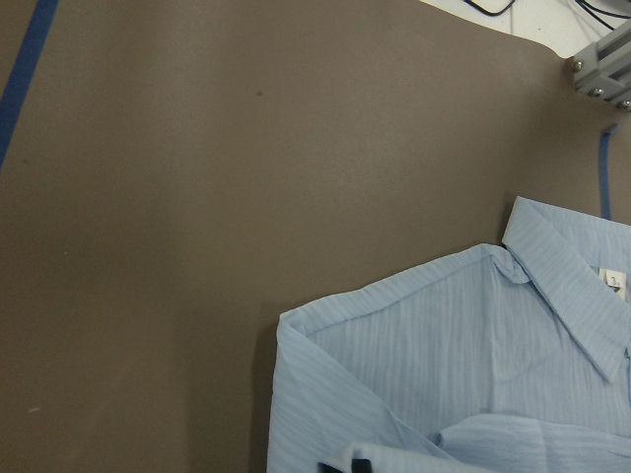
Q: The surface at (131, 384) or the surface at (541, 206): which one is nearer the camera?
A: the surface at (131, 384)
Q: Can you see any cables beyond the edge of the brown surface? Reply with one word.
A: Yes
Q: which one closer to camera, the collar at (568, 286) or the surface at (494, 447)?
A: the surface at (494, 447)
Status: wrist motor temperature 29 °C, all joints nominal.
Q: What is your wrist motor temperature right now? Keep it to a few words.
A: 29 °C
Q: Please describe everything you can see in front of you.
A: A light blue, finely striped shirt lies partly folded at the lower right of a plain brown surface. Strips of blue tape mark the surface at the left and right. At the top right there is a grey metal piece with bolts, and dark cables lie on a pale area beyond the edge.
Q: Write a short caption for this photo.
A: Light blue shirt on a brown table
